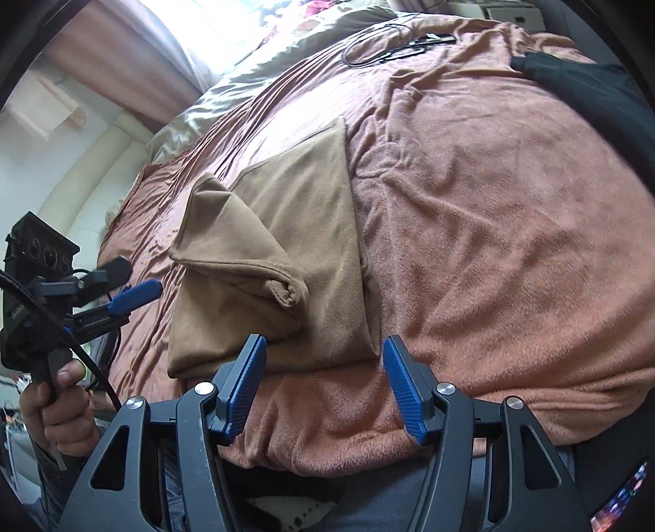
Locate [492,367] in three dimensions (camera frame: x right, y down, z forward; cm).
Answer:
(10.8, 6.0, 13.4)

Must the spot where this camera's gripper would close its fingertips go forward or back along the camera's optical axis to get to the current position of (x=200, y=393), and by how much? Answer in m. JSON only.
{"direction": "back", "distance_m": 0.057}

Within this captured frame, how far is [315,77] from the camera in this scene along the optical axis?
598mm

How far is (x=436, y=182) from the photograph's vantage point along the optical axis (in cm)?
22.7

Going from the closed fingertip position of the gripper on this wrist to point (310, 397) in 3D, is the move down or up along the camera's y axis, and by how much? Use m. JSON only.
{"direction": "down", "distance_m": 0.057}

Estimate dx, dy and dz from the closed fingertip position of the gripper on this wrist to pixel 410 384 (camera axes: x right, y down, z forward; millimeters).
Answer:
(29, 1, -48)

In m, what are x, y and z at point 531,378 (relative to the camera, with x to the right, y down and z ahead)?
(0.131, 0.065, 0.114)

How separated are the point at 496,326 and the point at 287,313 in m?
0.167

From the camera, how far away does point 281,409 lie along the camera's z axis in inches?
7.44

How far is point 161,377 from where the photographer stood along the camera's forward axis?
32.8cm

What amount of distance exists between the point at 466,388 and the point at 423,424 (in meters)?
0.097

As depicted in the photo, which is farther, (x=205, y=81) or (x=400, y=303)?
(x=205, y=81)

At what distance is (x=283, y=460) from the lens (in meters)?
0.164

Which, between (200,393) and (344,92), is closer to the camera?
(200,393)

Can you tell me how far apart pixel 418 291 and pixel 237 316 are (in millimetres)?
182

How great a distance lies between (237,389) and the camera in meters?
0.079

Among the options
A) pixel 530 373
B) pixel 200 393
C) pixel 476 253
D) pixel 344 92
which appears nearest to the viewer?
pixel 200 393

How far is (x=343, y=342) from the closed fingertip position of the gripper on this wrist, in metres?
0.058

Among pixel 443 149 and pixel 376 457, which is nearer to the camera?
pixel 376 457

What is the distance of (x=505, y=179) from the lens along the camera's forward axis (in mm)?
191

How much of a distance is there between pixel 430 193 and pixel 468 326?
0.134 m

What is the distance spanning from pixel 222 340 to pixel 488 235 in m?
0.277

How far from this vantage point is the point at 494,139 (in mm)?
212

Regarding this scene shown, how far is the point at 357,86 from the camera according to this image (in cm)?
46.5

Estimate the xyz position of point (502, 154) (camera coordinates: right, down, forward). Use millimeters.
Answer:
(187, -127, 202)

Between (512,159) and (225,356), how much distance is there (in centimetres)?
36.7

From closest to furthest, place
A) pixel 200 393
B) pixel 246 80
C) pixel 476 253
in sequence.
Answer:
1. pixel 200 393
2. pixel 476 253
3. pixel 246 80
